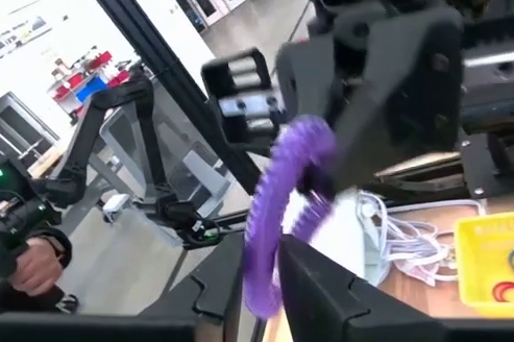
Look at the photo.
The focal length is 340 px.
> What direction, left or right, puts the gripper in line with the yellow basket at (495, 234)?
right
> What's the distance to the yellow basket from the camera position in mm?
386 millimeters
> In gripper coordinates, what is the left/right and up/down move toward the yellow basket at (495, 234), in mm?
right: 297 millimeters, down: 128 millimeters
